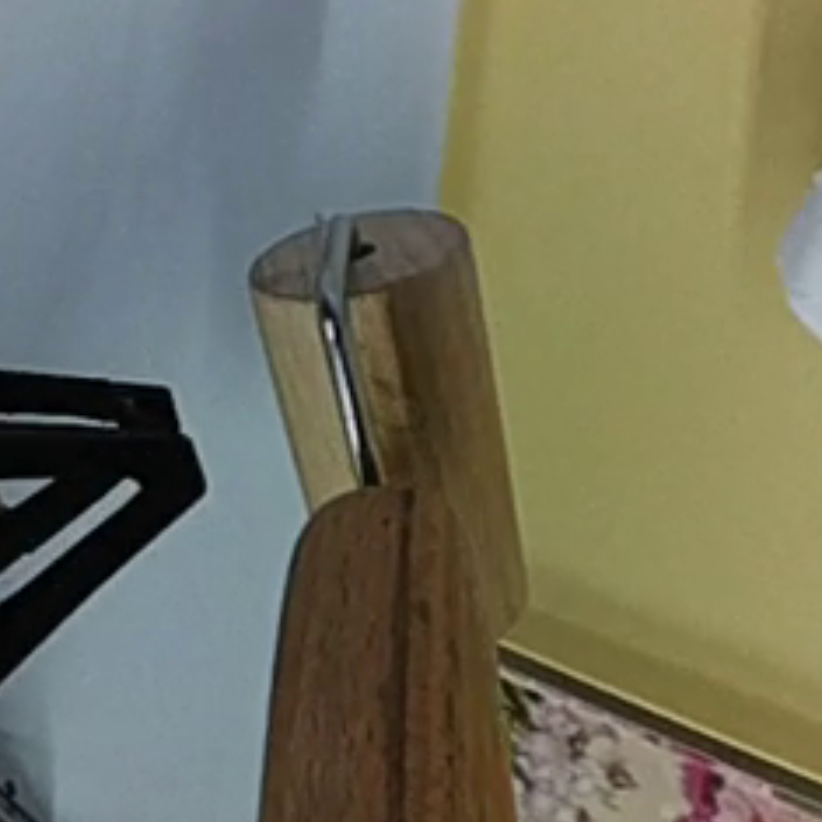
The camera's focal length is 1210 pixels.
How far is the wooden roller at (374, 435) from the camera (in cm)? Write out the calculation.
Real span ≈ 2.7 cm
Endpoints: (293, 449), (496, 415)
Span in the image = √((496 - 293)² + (449 - 415)²) = 206 px
Depth = focal length · real span / span in the image = 1210 · 2.7 / 206 = 15.9 cm
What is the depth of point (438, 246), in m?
0.155
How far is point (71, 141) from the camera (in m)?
0.530
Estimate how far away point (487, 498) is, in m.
0.157
